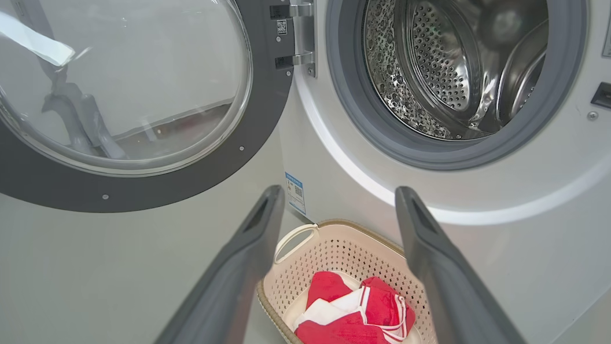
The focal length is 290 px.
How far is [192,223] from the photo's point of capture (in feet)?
2.386

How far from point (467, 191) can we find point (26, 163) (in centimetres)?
51.3

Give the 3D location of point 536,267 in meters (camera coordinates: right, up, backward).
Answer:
(0.271, -0.113, -0.312)

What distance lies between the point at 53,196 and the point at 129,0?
0.241 meters

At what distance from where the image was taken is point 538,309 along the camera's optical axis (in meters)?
0.333

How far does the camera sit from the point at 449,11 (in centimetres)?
57.3

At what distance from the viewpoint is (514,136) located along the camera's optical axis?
28.2 cm

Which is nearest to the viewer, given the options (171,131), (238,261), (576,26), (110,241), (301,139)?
(238,261)

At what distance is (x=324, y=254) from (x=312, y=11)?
418mm

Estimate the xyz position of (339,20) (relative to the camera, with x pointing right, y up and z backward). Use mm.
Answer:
(47, 210, -388)

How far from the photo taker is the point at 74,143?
0.295m

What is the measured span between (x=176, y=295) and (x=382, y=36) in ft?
2.239

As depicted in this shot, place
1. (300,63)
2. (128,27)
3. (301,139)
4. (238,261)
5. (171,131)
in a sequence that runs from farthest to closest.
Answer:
1. (301,139)
2. (300,63)
3. (171,131)
4. (128,27)
5. (238,261)

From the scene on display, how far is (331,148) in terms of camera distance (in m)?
0.506

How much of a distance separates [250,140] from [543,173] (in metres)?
0.382

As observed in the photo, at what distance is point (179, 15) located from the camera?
0.308m

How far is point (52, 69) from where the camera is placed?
26.9cm

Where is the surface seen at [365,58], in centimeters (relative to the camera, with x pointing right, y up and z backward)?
(9.7, 18.3, -45.2)

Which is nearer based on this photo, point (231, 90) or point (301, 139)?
point (231, 90)

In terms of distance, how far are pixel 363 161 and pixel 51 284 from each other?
2.197 ft

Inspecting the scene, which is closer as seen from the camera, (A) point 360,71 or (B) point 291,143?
(A) point 360,71

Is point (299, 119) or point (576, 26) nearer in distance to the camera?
point (576, 26)

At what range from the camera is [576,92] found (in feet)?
0.751
